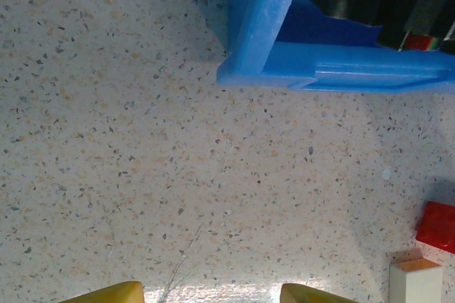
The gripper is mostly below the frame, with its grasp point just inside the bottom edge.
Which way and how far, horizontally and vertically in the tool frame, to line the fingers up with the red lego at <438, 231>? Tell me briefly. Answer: It's 16.1 cm right and 5.3 cm down.
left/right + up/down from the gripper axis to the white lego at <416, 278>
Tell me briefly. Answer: The gripper should go 14.9 cm right and 8.6 cm down.
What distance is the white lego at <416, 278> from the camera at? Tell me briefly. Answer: Close to 21.9 cm.
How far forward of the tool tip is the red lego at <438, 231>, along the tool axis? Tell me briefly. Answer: 11.3 cm or so.
